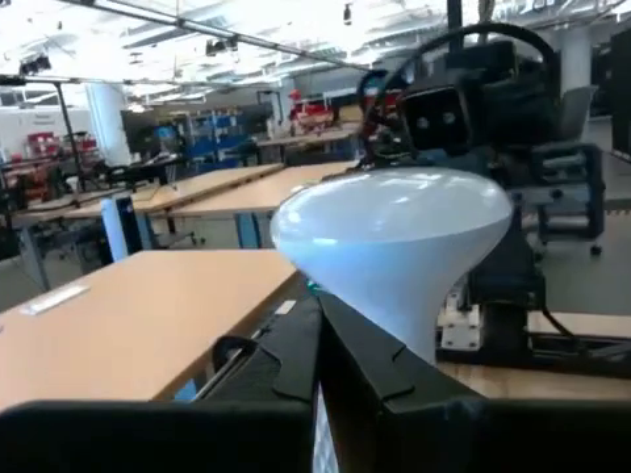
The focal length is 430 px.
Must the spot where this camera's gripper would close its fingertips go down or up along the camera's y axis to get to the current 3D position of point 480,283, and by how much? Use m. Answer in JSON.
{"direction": "down", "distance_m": 0.041}

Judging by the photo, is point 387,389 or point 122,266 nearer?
point 387,389

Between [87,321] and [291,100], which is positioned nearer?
[87,321]

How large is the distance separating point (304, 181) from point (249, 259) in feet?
5.143

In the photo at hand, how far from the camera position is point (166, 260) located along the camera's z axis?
138.4 centimetres

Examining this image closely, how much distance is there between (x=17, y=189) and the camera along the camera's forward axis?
10.152ft

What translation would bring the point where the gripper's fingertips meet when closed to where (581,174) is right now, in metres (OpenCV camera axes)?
(0.148, -0.055, 0.141)

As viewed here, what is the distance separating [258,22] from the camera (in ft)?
16.690

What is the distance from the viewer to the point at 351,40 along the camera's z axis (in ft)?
17.119

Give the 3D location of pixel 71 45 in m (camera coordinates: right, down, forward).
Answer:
(-2.711, -2.130, 4.521)

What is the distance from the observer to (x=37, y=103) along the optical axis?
423.7 centimetres

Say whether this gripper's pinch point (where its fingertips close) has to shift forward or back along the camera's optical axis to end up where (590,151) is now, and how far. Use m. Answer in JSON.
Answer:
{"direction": "forward", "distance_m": 0.137}

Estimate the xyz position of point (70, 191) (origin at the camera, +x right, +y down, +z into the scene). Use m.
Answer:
(-2.042, -0.379, 3.389)

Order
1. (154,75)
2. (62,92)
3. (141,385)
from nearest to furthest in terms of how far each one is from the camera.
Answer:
(141,385) → (62,92) → (154,75)

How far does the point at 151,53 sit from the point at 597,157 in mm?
5574

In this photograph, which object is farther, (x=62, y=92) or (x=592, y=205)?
(x=62, y=92)

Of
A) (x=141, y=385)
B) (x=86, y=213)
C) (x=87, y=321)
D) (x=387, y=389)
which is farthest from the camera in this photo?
(x=86, y=213)

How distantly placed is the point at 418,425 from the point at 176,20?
18.163 feet

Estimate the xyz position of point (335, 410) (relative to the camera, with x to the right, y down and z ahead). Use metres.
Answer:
(0.004, 0.035, 0.085)

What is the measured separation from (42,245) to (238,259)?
2.566 m

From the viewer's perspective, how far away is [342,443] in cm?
8.0

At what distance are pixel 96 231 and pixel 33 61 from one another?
2614mm

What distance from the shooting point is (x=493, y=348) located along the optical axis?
0.592 m

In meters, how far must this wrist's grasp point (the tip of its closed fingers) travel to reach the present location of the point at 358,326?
0.026

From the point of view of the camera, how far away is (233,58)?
17.244 feet

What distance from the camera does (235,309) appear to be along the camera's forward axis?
0.930 metres

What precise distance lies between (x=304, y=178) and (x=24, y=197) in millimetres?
2173
